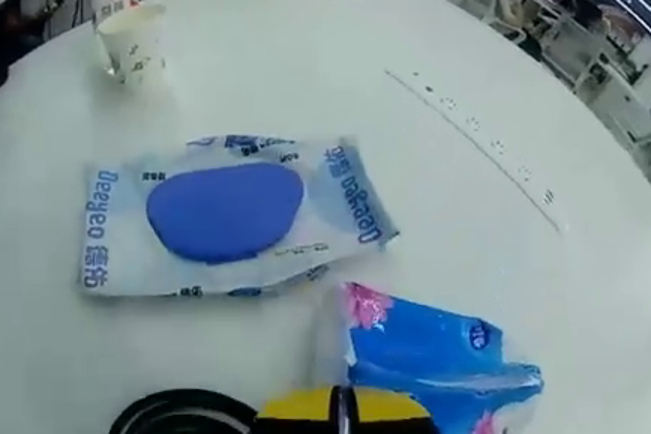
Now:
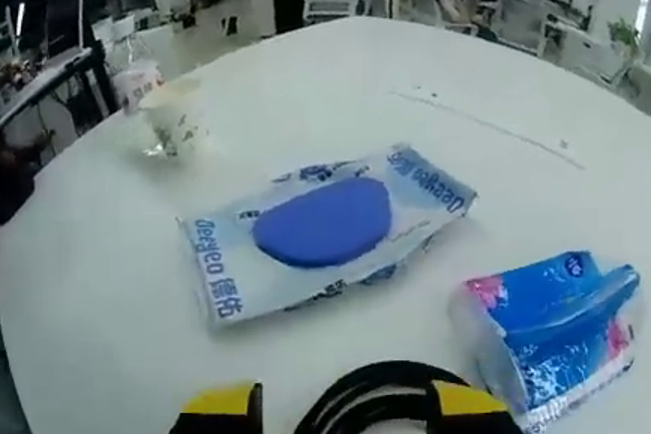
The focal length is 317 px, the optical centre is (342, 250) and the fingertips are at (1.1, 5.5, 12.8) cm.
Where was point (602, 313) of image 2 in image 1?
[481, 401]
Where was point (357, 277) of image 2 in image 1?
[220, 287]
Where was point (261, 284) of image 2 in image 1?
[134, 262]
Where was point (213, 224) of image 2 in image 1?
[117, 178]
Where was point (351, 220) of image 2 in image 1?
[247, 215]
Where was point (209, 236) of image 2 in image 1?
[105, 192]
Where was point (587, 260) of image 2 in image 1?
[495, 339]
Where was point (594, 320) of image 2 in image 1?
[469, 402]
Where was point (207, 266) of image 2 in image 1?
[90, 228]
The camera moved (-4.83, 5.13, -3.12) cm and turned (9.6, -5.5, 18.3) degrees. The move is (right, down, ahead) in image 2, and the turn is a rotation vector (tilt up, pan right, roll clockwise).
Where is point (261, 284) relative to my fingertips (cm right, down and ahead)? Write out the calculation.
Same point in image 1: (134, 262)
Lens distortion: too large to triangulate
Depth ≈ 20.1 cm
Right of the camera ≈ -5.3 cm
Down from the camera ≈ 2.2 cm
Offset = (right, down, depth) - fingertips = (-5.3, 2.2, 20.1) - (1.1, 5.5, 12.8) = (-6.4, -3.3, 7.3) cm
Between the fingers? no
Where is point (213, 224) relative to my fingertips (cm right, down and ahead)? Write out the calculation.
Same point in image 1: (117, 178)
Lens distortion: noticeable, but triangulation still works here
Corrected for the turn = (117, 178) rotated by (-9.6, 5.5, -18.3) degrees = (158, 298)
Parallax in y = 298 - 224 = 74 px
Pixels from centre = 298 - 250 = 48 px
Depth = (focal length × move down - pixels from centre × move ahead) / parallax = (317 × 5.13 - 48 × (-3.12)) / 74 = (1626.21 - (-149.76)) / 74 = 1775.97 / 74 = 24.0 cm
Right of the camera ≈ -10.5 cm
Down from the camera ≈ -2.1 cm
Offset = (right, down, depth) - fingertips = (-10.5, -2.1, 24.0) - (1.1, 5.5, 12.8) = (-11.6, -7.6, 11.2) cm
Between the fingers? no
